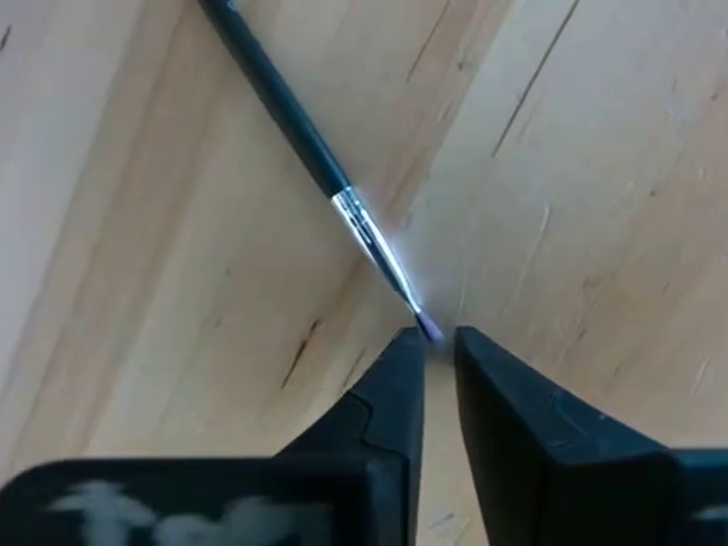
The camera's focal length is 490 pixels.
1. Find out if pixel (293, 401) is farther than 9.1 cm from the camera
yes
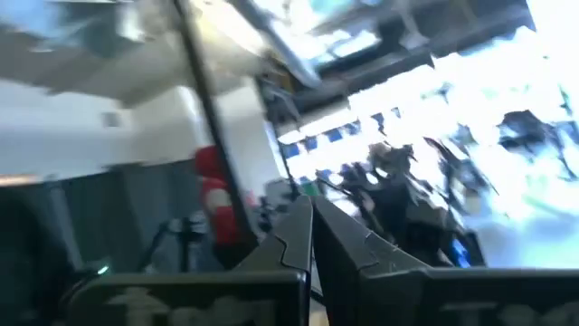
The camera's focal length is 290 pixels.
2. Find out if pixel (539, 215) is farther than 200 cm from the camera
yes
